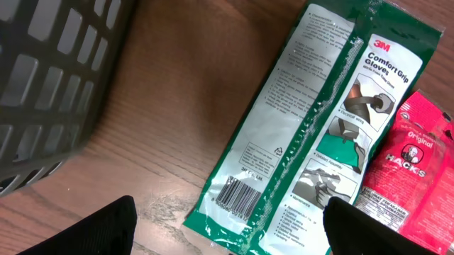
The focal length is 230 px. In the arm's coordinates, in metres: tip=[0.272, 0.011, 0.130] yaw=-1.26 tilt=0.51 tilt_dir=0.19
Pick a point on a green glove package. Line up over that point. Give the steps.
Green glove package: pixel (358, 49)
Where the gripper would land: (216, 170)
Offset right in the picture ≈ 0.136 m
Offset up in the picture ≈ 0.119 m
Picture right, in the arm's axes = (cos(yaw), sin(yaw)) = (cos(-1.26), sin(-1.26)) = (0.306, -0.952)
Picture up, in the arm's axes = (-sin(yaw), cos(yaw)) = (0.952, 0.306)
Move = offset right × picture right + offset up × picture up = 0.136 × (0.306, -0.952) + 0.119 × (0.952, 0.306) = (0.155, -0.093) m
New position = tip + move = (0.272, 0.011) + (0.155, -0.093) = (0.427, -0.082) m
Distance to move = √(0.155² + (-0.093)²) = 0.181 m
Already lined up (within 0.02 m)? 0.181 ≥ 0.02, so no
